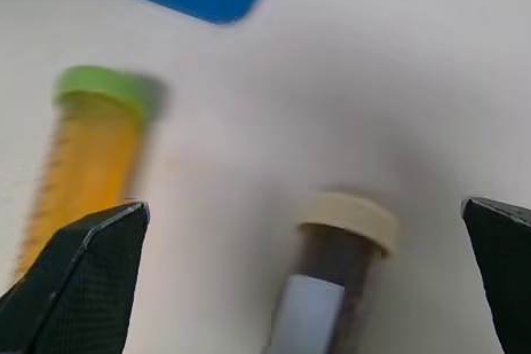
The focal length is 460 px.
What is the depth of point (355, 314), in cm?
13.8
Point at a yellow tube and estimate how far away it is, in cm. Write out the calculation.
Location: (104, 103)
Edges: (44, 171), (125, 190)
Size in pixels = sqrt((125 - 44)^2 + (190 - 171)^2) = 83 px
True size ≈ 2.8 cm
Depth = focal length * true size / size in pixels = 460 * 2.8 / 83 = 15.5 cm
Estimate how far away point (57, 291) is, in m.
0.062
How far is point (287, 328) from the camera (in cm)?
13.7
